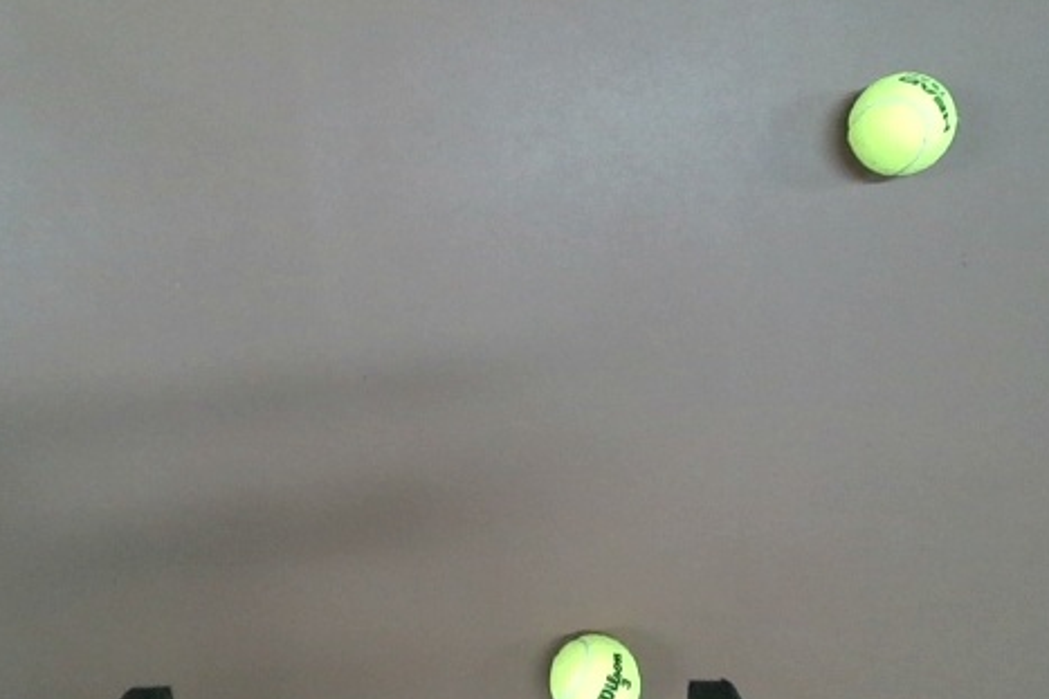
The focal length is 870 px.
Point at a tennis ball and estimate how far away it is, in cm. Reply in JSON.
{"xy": [901, 117], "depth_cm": 56.4}
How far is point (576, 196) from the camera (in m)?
0.634
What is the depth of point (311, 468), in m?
0.673
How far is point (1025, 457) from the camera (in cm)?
66.1
